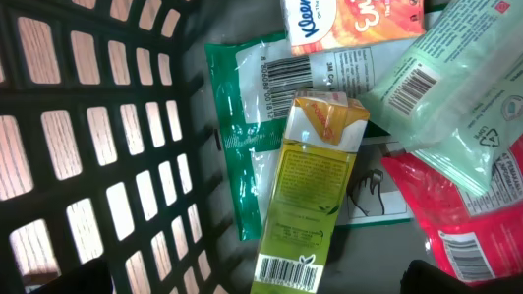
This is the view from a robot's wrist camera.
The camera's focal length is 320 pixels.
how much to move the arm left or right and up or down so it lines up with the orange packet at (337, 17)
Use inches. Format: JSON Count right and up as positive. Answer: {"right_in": 1.7, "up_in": 2.7}
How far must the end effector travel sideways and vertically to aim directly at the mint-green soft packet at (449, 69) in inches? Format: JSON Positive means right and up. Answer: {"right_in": 4.1, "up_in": 1.7}
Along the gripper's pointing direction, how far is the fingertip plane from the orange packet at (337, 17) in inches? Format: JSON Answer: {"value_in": 4.4}
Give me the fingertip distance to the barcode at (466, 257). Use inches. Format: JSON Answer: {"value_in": 6.7}
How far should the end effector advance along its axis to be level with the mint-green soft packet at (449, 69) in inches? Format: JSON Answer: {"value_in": 3.9}
